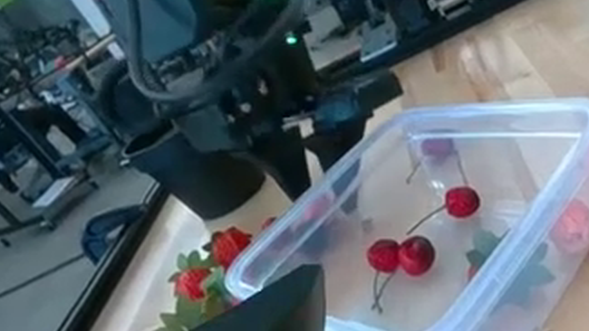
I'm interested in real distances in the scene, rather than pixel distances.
Operator: Straight-line distance, point x=459, y=301 to point x=336, y=129?
Robot: 7.8 inches.
Operator: Estimate the true distance between point x=131, y=160 and point x=20, y=279.
Robot: 124.9 inches.
Operator: If I'm looking through this camera, how far away is point x=69, y=38?
Robot: 162.7 inches.
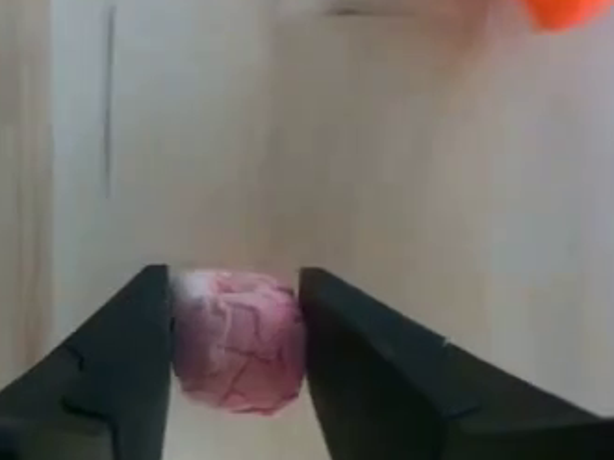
Operator: Straight-line distance, point x=214, y=125 to point x=80, y=169?
Robot: 1.3 inches.
Operator: Estimate the true distance between point x=479, y=203 and point x=67, y=204.
Robot: 3.7 inches.
Operator: If I'm looking through this camera, how far away is point x=4, y=396?
Robot: 2.3 inches.
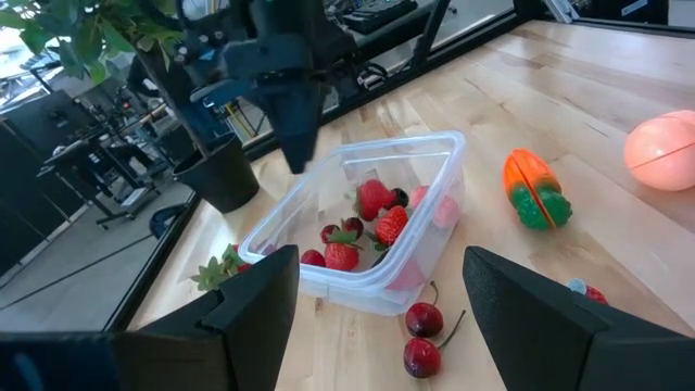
Operator: Straight-line distance, point x=29, y=199 to point x=159, y=66?
Robot: 164.6 inches.
Operator: Estimate the true distance between point x=139, y=167 and point x=87, y=124.
Robot: 24.4 inches.
Operator: If I'm looking through this camera, how far away is point x=407, y=164?
Robot: 13.0 inches.
